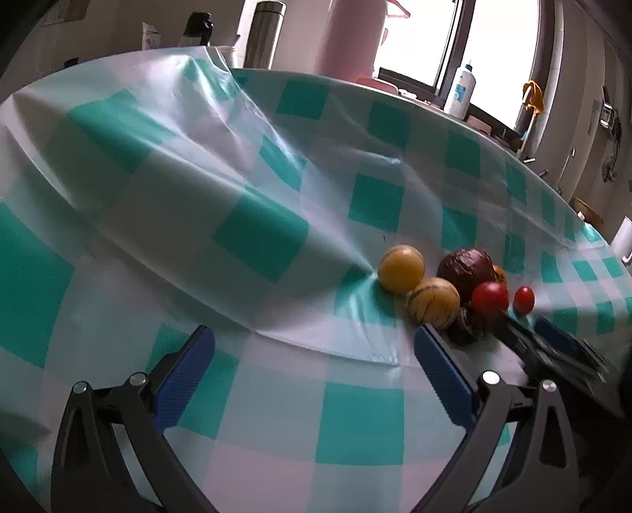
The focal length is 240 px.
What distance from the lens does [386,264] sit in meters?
0.210

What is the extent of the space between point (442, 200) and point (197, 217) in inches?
10.49

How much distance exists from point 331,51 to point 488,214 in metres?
0.422

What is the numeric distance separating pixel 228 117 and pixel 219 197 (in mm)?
95

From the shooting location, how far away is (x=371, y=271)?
0.236 metres

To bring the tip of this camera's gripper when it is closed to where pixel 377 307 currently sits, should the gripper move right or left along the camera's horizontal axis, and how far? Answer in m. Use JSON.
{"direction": "right", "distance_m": 0.054}

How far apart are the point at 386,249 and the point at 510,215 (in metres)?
0.213

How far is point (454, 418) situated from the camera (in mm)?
65

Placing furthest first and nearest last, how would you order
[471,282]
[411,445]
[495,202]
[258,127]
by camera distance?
[495,202] → [258,127] → [471,282] → [411,445]

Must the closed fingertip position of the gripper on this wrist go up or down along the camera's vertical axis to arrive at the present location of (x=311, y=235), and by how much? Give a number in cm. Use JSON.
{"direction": "up", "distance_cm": 5.2}

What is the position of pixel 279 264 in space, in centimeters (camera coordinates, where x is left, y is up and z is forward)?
(2.3, -0.3, 16.0)

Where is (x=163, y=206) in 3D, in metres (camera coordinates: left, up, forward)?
(0.076, 0.027, 0.104)

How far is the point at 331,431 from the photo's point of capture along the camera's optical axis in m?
0.119

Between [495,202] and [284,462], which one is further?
[495,202]

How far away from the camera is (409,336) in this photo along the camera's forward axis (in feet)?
0.606

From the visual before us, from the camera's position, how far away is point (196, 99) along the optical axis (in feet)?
0.454

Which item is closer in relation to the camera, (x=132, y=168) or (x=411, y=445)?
(x=132, y=168)

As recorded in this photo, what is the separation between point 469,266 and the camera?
20.1cm

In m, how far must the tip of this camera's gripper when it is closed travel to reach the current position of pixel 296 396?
0.050

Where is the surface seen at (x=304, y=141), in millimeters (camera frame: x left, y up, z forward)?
(11, 133, 252)

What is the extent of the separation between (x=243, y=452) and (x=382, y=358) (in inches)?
4.56

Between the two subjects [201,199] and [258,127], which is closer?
[201,199]

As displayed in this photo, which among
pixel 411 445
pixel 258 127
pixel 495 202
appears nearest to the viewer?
pixel 411 445

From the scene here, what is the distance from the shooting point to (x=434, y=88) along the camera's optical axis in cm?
74.8

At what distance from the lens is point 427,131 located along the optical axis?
0.851ft

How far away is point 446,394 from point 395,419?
7.6cm

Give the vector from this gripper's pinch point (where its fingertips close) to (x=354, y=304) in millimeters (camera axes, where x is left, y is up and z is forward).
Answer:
(-34, -2, 70)
